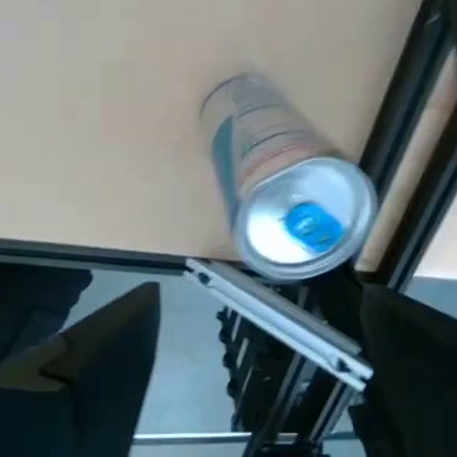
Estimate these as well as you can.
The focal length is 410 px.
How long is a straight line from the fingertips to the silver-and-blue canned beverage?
approx 5.2cm
